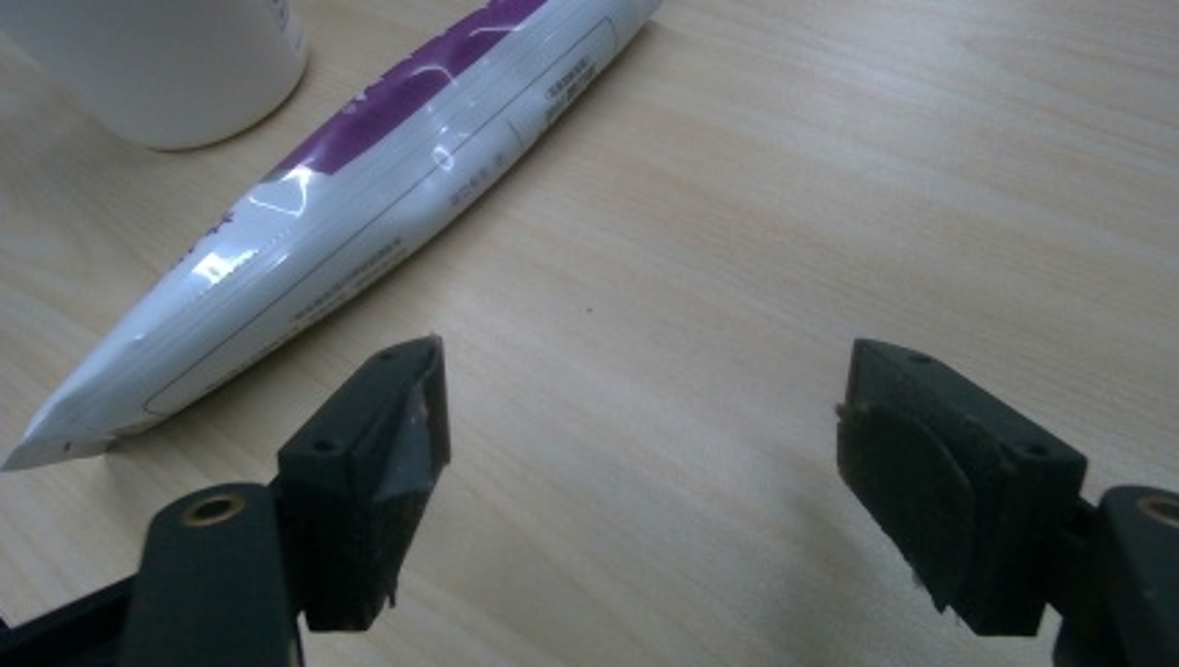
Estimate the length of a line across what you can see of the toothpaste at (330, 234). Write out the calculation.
Actual size ≈ 3.2 cm
Edge pixels: (274, 170), (371, 281)
Size in pixels = √((371 - 274)² + (281 - 170)²) = 147 px
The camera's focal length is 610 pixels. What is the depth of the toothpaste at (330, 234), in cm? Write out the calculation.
Distance from the camera = focal length · actual size / size in pixels = 610 · 3.2 / 147 = 13.3 cm
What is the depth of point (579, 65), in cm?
16.6
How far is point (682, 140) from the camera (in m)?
0.170
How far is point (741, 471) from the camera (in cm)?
12.3
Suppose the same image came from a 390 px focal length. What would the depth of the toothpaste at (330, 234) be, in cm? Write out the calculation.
Distance from the camera = focal length · actual size / size in pixels = 390 · 3.2 / 147 = 8.5 cm
